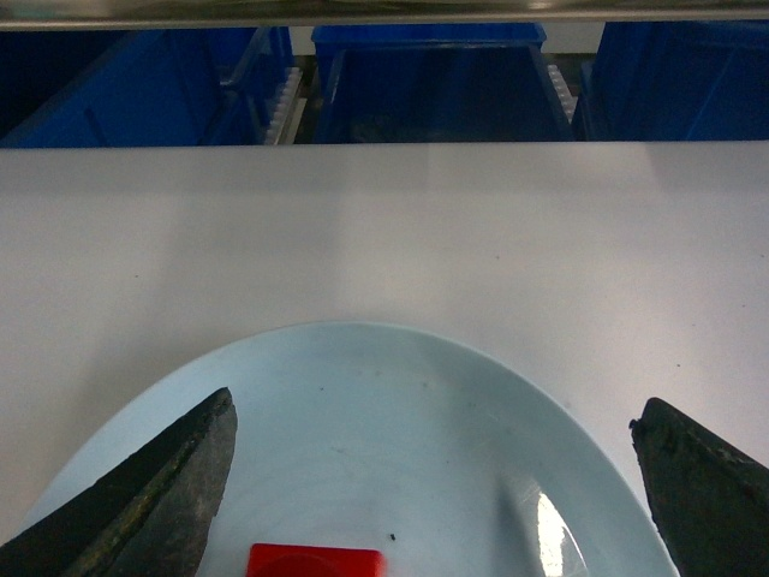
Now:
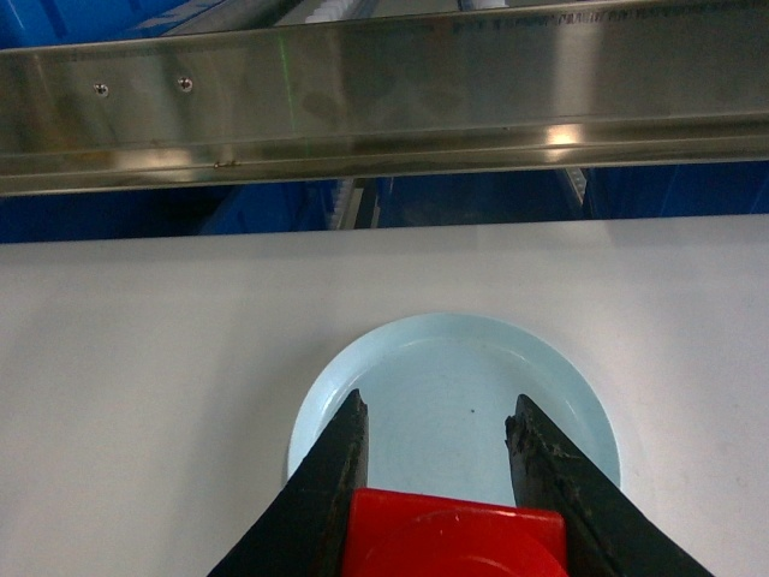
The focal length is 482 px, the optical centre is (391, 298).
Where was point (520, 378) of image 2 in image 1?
[490, 457]
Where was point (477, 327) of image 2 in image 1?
[413, 350]
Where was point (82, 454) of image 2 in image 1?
out of view
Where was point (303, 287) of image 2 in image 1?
[108, 251]
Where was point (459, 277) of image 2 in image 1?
[391, 237]
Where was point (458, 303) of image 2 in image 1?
[384, 290]
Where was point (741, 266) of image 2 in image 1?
out of view
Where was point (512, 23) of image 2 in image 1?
out of view
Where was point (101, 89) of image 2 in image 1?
out of view
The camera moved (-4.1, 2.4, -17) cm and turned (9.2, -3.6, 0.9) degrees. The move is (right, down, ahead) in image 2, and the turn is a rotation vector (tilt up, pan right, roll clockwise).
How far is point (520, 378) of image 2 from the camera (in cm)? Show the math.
Same point in image 1: (490, 457)
Lens distortion: small
Corrected for the turn = (490, 457) rotated by (-9.2, 3.6, -0.9) degrees = (534, 550)
Disparity in y = 550 - 378 = 172 px
Pixels from centre = 550 - 298 = 252 px
Depth = (focal length · move down - pixels from centre · move ahead) / disparity = (482 · 2.4 - 252 · (-17)) / 172 = (1156.8 - (-4284)) / 172 = 5440.8 / 172 = 31.6 cm
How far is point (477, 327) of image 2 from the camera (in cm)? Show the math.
Same point in image 1: (413, 350)
Lens distortion: small
Corrected for the turn = (413, 350) rotated by (-9.2, 3.6, -0.9) degrees = (446, 430)
Disparity in y = 430 - 327 = 103 px
Pixels from centre = 430 - 298 = 132 px
Depth = (focal length · move down - pixels from centre · move ahead) / disparity = (482 · 2.4 - 132 · (-17)) / 103 = (1156.8 - (-2244)) / 103 = 3400.8 / 103 = 33.0 cm
